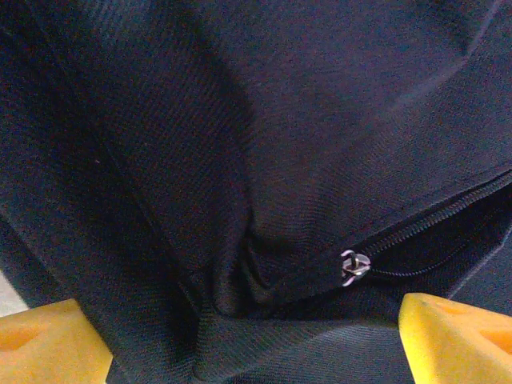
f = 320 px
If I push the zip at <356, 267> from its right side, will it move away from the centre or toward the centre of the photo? Toward the centre
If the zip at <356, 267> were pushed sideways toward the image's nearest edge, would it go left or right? Right
